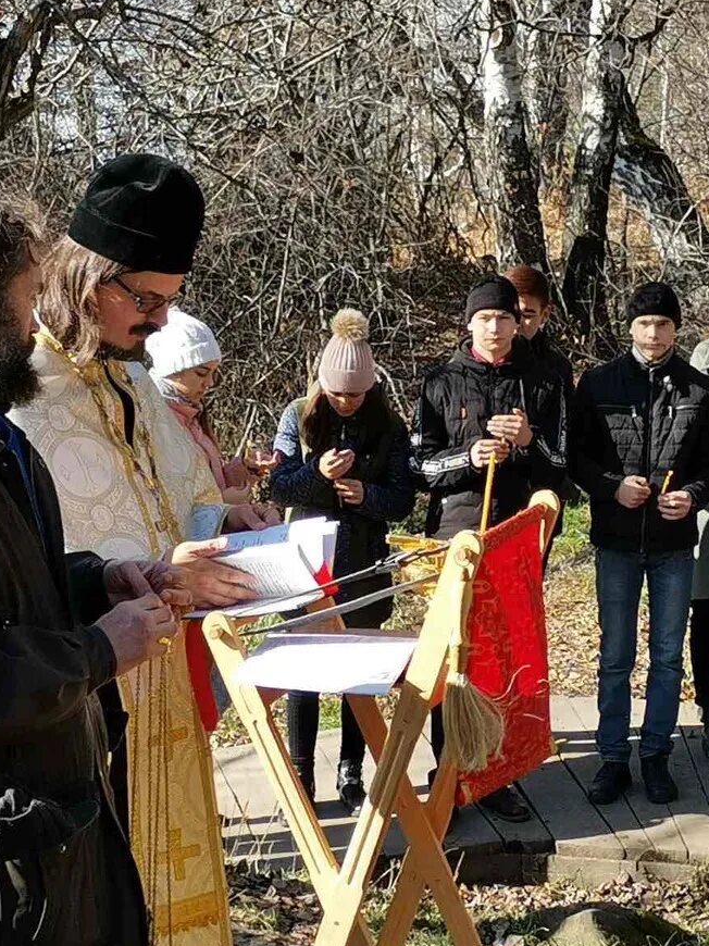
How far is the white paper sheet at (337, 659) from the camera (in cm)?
308.8
